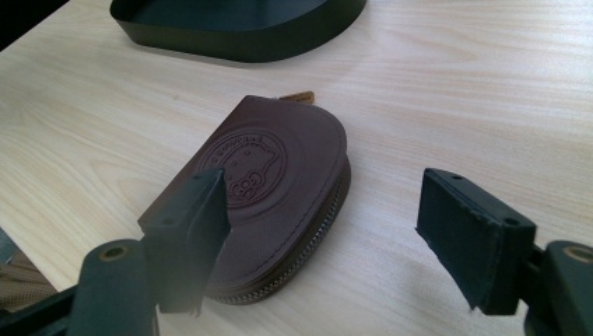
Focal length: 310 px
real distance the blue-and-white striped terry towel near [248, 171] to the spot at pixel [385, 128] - Not in the image.
pouch position in the image - [270, 185]
